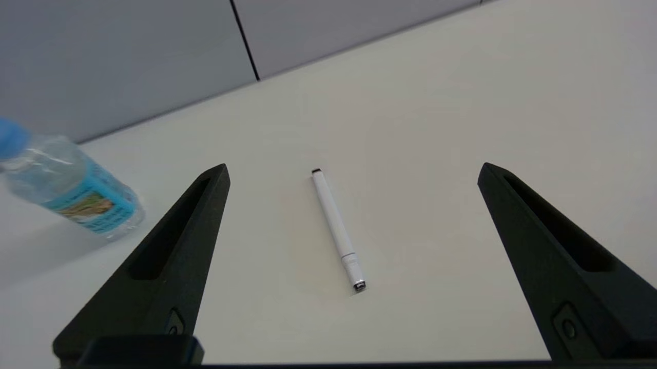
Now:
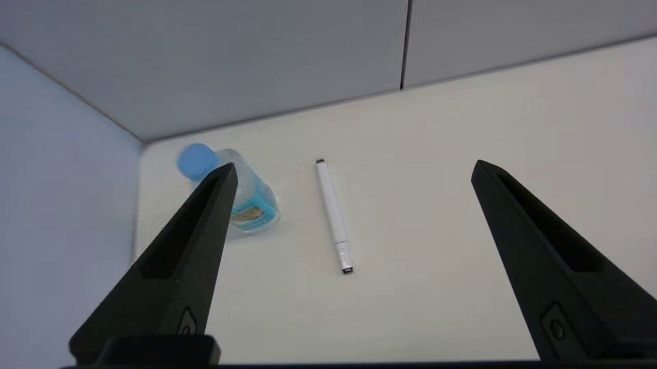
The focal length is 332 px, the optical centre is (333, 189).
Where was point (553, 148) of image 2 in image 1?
[397, 103]
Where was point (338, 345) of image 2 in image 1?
[215, 328]
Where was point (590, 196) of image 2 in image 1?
[434, 134]
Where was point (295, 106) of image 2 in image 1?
[157, 112]
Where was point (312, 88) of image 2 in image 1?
[168, 89]
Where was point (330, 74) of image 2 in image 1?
[180, 71]
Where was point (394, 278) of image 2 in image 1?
[268, 245]
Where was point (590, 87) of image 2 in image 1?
[419, 52]
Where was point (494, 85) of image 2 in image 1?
[340, 64]
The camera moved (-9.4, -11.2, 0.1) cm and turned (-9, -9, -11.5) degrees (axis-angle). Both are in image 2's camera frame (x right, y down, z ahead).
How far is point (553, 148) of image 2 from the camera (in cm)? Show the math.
Match in image 1: (397, 103)
Lens distortion: small
With the camera's turn undone = (397, 103) rotated by (9, 9, 11.5) degrees = (482, 61)
Parallax in y = 61 - 148 = -87 px
Pixels from centre = 61 - 189 = -128 px
Depth = (focal length * move down - pixels from centre * move ahead) / parallax = (332 * (-11.2) - (-128) * 0.1) / (-87) = (-3718.4 - (-12.8)) / (-87) = -3705.6 / (-87) = 42.6 cm
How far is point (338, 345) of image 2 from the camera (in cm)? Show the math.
Match in image 1: (215, 328)
Lens distortion: small
With the camera's turn undone = (215, 328) rotated by (9, 9, 11.5) degrees = (257, 247)
Parallax in y = 247 - 345 = -98 px
Pixels from centre = 247 - 189 = 58 px
Depth = (focal length * move down - pixels from centre * move ahead) / parallax = (332 * (-11.2) - 58 * 0.1) / (-98) = (-3718.4 - 5.8) / (-98) = -3724.2 / (-98) = 38.0 cm
